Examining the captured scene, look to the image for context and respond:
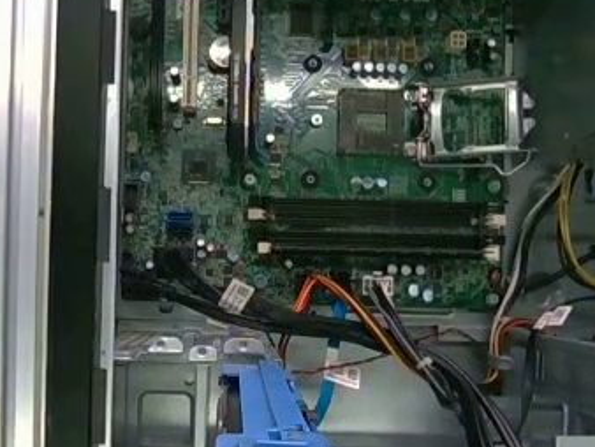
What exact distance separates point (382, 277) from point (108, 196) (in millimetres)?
197

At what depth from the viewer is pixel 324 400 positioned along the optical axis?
388 mm

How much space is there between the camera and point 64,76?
0.938 ft

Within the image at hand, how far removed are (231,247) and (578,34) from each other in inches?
8.99

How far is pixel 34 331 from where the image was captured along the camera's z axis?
17.46 inches

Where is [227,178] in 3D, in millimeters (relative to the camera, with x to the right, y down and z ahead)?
(-45, -28, 446)

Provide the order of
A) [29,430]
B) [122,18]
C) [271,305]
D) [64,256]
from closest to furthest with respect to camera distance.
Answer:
[64,256] → [122,18] → [271,305] → [29,430]

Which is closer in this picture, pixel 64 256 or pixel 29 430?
pixel 64 256

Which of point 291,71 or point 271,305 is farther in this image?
point 291,71

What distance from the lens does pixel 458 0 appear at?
47.1 centimetres

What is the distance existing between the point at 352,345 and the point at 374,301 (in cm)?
2.9

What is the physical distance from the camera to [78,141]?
0.285 meters

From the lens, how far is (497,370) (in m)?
0.428

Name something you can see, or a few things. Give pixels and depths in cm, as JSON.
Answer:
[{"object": "cage", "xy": [182, 435], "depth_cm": 44.3}]

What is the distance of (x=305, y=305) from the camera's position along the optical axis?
0.403 meters

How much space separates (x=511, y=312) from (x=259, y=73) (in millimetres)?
224

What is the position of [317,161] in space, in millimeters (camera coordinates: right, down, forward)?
(12, -39, 453)

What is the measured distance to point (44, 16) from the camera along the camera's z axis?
0.463 meters
